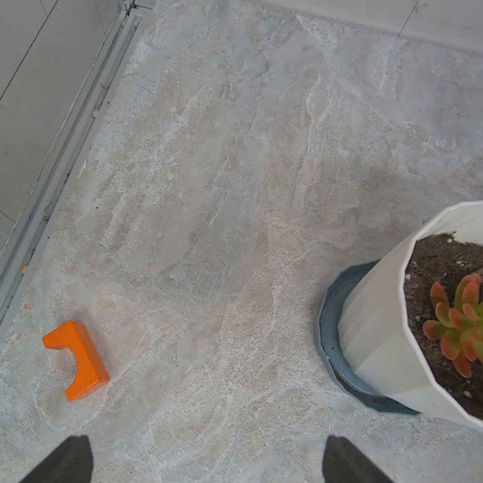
> For alignment with the orange block, would you move the gripper left or right?
left
> what's the forward distance to the orange block from the fingertips along the tool axis
Report lengths in inches. No need to be exact.
6 inches
> From the fingertips, how far forward (along the gripper axis) is the reddish succulent? Report lengths in inches. No need to be exact.
4 inches
> How much do the fingers need to go left or right to get in line with the reddish succulent? Report lengths in inches. No need to be exact.
right 7 inches
